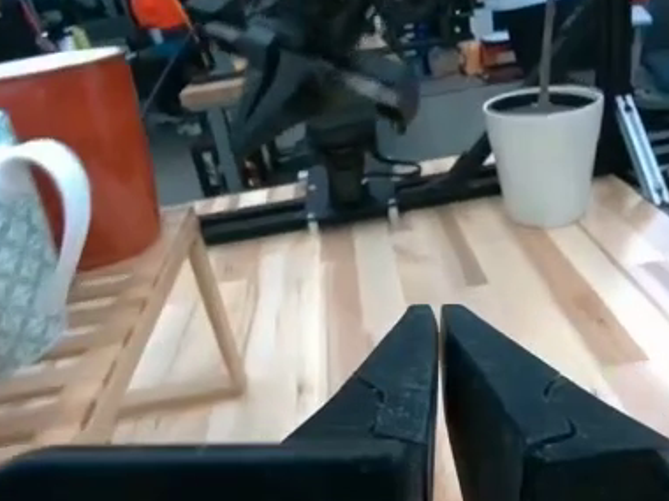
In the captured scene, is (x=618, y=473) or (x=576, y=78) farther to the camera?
(x=576, y=78)

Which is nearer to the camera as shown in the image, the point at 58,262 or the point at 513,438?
the point at 513,438

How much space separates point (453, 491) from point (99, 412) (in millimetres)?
248

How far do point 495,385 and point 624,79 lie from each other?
822 mm

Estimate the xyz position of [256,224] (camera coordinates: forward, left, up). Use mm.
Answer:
(849, 112, 39)

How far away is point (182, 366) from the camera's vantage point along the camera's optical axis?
1.902 ft

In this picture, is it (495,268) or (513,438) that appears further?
(495,268)

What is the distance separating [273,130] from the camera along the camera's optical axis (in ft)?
1.393

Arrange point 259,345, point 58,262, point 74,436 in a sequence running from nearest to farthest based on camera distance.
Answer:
point 74,436, point 58,262, point 259,345

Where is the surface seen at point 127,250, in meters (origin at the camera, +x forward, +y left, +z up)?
(0.380, 0.132, 0.000)

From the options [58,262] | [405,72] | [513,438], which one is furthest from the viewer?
[405,72]

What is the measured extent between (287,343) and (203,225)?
1.162ft

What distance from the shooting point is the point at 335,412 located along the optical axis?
6.6 centimetres

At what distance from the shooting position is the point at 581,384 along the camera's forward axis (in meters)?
0.453

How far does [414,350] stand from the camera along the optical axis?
3.26 inches

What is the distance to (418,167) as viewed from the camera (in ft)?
2.837

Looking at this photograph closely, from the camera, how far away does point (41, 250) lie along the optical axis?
0.280 meters

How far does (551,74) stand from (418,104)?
45.7 cm

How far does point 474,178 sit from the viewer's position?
849mm

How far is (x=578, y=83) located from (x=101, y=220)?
2.212 feet

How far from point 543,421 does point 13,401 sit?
0.267 m

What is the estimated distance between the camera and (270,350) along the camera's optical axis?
22.78 inches

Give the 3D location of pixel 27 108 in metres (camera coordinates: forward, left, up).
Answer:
(0.315, 0.163, 0.077)
